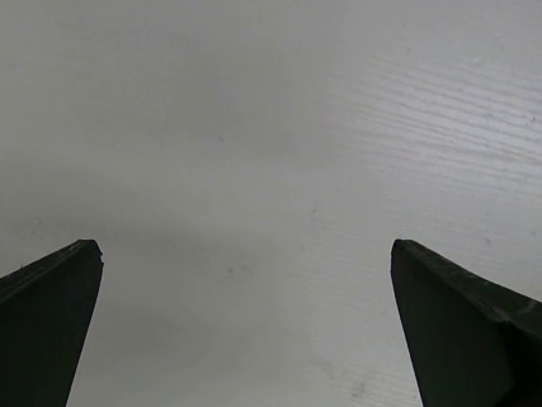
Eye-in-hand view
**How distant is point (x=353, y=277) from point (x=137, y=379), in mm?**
Approximately 132 mm

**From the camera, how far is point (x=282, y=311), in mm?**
Approximately 272 mm

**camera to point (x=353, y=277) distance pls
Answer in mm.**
Approximately 270 mm

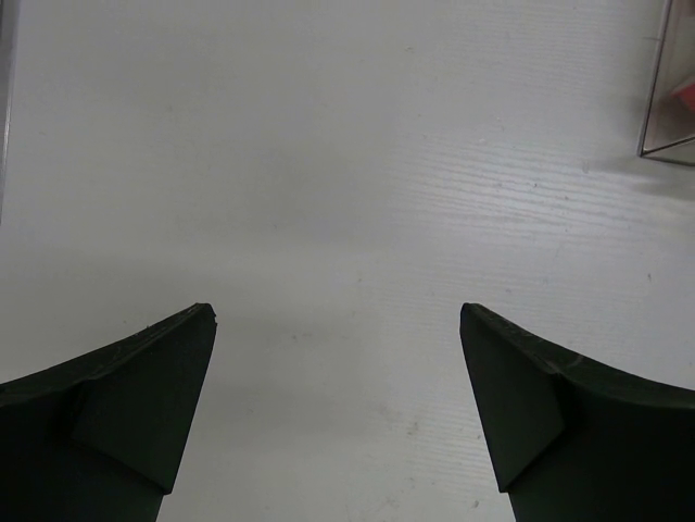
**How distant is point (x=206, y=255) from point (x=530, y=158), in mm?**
Approximately 213 mm

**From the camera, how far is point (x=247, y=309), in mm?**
Approximately 272 mm

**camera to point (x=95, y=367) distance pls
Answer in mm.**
Approximately 90 mm

